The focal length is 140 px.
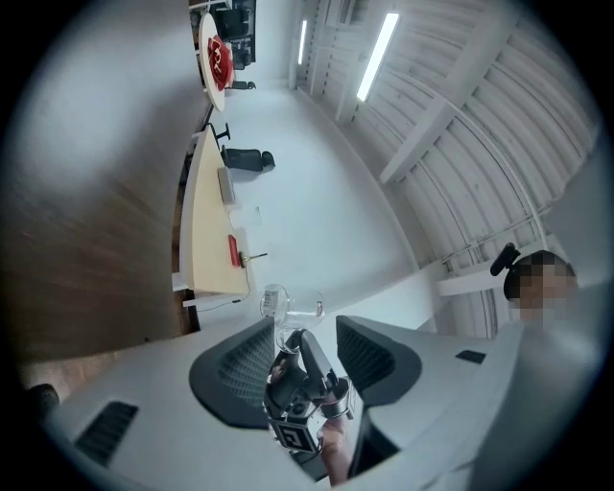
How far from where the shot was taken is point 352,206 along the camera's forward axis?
1.932m

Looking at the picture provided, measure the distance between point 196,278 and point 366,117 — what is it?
11.228 ft

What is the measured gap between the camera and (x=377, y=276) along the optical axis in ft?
5.325

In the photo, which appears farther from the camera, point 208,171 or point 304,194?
point 304,194

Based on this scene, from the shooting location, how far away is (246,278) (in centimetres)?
111.0

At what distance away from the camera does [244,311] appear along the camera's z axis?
1.318 meters

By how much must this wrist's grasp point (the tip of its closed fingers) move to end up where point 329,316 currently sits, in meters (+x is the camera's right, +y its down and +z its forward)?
(0.214, 0.583, 1.051)

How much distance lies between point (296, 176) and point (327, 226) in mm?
888

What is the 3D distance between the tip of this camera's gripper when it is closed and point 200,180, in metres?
0.799

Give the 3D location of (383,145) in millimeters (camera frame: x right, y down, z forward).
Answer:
(1379, -1703, 2050)

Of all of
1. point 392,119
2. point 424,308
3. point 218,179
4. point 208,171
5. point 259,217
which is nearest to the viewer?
point 208,171

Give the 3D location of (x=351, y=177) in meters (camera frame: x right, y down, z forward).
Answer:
(0.762, -1.043, 2.135)

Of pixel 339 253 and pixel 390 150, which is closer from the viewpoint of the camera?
pixel 339 253

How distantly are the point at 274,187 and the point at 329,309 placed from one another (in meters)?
1.660

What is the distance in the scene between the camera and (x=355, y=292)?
1.526m

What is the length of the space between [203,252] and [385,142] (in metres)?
2.910

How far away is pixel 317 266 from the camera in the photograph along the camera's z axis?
1.579 meters

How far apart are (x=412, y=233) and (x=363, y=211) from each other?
0.777 metres

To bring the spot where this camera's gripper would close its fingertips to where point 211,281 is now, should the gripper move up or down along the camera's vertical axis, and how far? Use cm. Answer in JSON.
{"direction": "down", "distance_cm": 10.3}

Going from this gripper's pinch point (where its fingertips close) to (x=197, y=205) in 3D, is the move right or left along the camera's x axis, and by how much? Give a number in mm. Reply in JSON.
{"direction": "left", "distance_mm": 467}

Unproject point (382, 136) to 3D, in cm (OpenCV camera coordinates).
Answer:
(135.8, -184.7, 199.4)

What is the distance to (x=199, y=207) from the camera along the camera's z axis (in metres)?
0.552

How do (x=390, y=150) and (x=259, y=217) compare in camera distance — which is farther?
(x=390, y=150)

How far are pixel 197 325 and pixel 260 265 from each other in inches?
38.16

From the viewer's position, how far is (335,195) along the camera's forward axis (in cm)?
196.4

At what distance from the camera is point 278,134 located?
7.728 feet

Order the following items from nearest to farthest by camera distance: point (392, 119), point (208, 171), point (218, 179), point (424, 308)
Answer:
point (208, 171) < point (218, 179) < point (424, 308) < point (392, 119)
